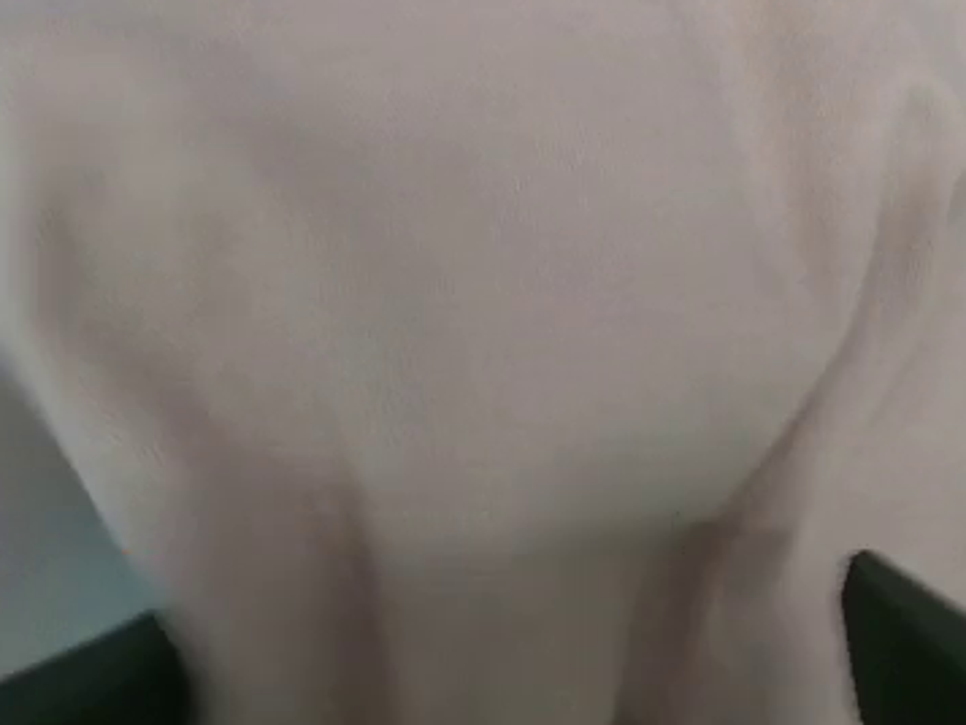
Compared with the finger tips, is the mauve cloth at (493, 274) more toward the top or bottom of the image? top
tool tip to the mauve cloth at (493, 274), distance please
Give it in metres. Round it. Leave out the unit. 0.05
